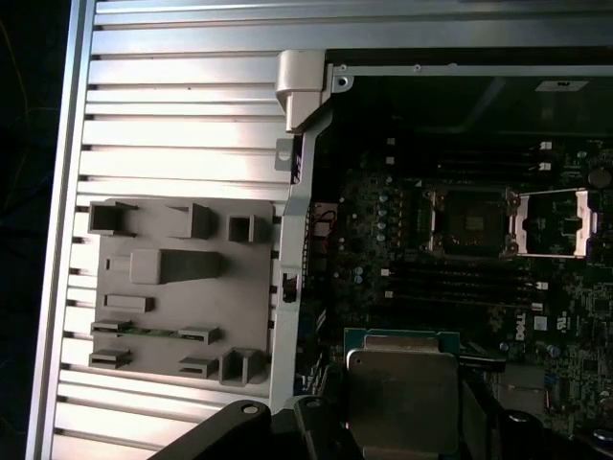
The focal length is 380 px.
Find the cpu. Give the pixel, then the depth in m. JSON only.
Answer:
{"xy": [401, 393], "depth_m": 0.146}

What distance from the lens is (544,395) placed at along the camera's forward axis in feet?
1.165

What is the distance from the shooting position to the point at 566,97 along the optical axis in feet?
0.956

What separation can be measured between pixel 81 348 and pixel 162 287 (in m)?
0.131

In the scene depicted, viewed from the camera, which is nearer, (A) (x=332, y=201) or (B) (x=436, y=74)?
(B) (x=436, y=74)

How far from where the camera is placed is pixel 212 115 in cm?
44.4

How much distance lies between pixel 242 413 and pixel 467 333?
33.0 cm

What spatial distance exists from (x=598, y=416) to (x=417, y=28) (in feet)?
1.404

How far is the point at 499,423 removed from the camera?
4.20 inches

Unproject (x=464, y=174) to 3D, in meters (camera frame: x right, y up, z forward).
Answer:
(0.162, 0.064, 0.386)

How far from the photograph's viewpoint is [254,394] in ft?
1.362

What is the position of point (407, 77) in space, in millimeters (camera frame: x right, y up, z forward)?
(70, 110, 260)

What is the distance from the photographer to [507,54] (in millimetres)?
248

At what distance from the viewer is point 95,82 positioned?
473mm

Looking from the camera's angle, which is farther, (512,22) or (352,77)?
(512,22)

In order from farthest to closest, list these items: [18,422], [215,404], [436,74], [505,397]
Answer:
[18,422], [215,404], [505,397], [436,74]

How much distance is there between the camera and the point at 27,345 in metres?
1.438

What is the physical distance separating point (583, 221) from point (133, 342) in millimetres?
473
